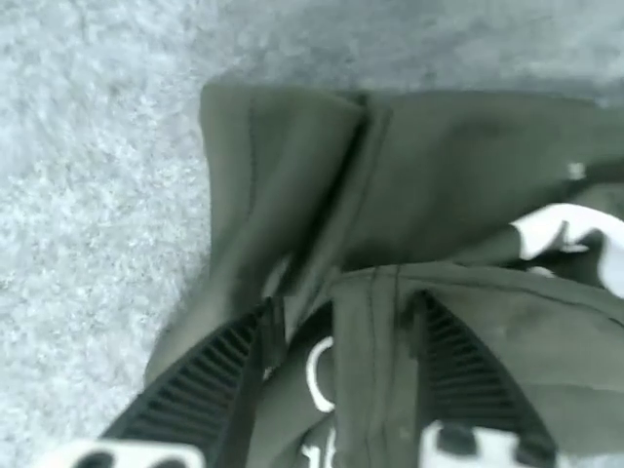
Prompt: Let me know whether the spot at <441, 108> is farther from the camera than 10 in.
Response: no

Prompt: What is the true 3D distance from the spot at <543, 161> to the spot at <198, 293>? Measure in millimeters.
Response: about 111 mm

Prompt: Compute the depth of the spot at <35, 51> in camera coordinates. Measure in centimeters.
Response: about 12.7 cm

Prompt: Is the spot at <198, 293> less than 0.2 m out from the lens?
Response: yes

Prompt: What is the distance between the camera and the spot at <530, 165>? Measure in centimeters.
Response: about 11.8 cm

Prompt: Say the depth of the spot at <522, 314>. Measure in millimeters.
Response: about 115 mm

